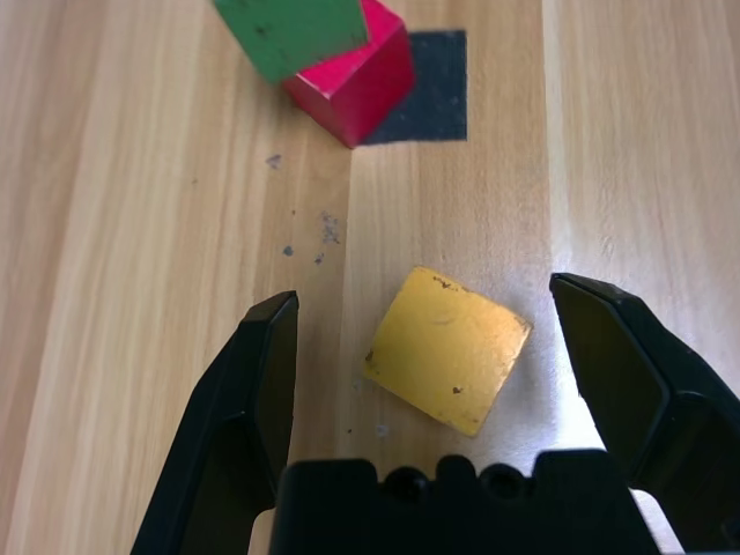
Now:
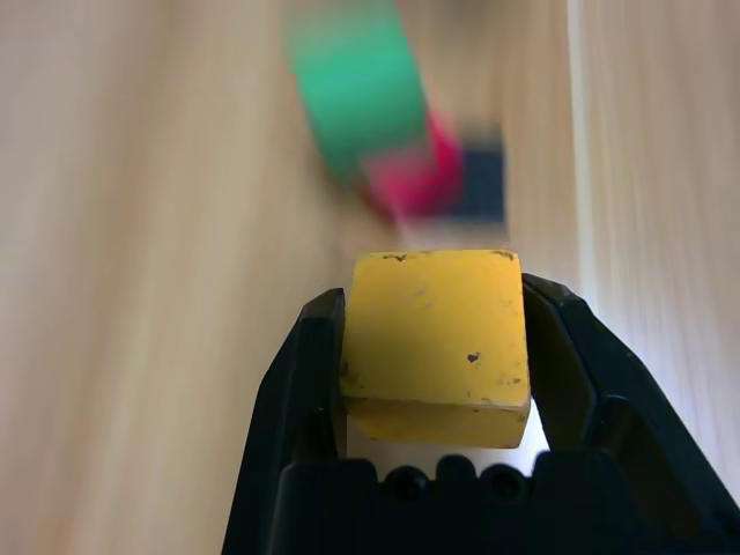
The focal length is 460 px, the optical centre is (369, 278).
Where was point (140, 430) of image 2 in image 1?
[76, 357]
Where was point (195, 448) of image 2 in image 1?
[135, 372]
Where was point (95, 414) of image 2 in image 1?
[28, 342]
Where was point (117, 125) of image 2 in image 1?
[40, 31]
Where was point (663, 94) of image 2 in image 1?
out of view
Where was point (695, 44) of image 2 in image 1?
out of view
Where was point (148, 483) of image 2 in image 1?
[86, 411]
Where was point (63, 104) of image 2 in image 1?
out of view
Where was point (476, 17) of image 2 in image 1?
out of view
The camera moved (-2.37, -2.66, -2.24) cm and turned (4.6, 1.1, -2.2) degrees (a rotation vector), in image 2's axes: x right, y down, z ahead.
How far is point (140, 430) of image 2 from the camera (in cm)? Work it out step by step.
In image 1: (76, 357)
Lens distortion: small
With the camera's turn undone = (76, 357) rotated by (-4.6, -1.1, 2.2) degrees = (55, 385)
Parallax in x = 55 - 140 = -85 px
Pixels from centre = 55 - 369 = -314 px
Depth = (focal length * move right - pixels from centre * move ahead) / parallax = (460 * (-2.37) - (-314) * (-2.24)) / (-85) = (-1090.2 - 703.36) / (-85) = -1793.56 / (-85) = 21.1 cm
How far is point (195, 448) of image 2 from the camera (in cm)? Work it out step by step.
In image 1: (135, 372)
Lens distortion: small
With the camera's turn undone = (135, 372) rotated by (-4.6, -1.1, 2.2) degrees = (115, 403)
Parallax in x = 115 - 195 = -80 px
Pixels from centre = 115 - 369 = -254 px
Depth = (focal length * move right - pixels from centre * move ahead) / parallax = (460 * (-2.37) - (-254) * (-2.24)) / (-80) = (-1090.2 - 568.96) / (-80) = -1659.16 / (-80) = 20.7 cm
